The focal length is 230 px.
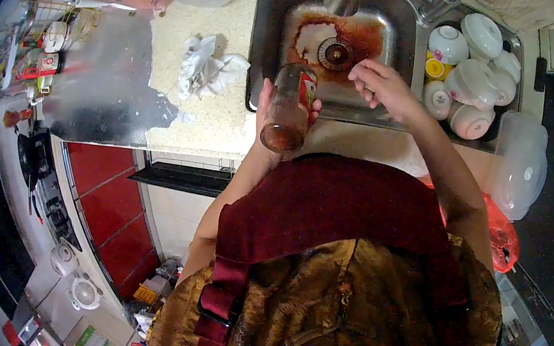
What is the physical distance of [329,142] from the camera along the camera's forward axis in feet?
1.571

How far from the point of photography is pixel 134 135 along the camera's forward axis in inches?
22.32

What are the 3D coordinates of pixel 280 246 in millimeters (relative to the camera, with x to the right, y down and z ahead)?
(2, 66, 196)

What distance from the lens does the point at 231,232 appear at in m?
0.212

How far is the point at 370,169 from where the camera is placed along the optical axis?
302 mm

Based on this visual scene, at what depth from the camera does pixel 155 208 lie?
1.578 meters

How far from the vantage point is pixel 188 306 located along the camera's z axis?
0.184 m

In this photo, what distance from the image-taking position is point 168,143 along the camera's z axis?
21.60 inches

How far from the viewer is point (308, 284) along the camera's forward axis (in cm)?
17.2

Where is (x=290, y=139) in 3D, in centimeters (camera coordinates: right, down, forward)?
(1.8, -4.6, 30.8)

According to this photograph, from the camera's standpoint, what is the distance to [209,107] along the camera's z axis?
498 millimetres

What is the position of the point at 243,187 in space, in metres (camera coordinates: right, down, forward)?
(-0.055, 0.023, 0.370)
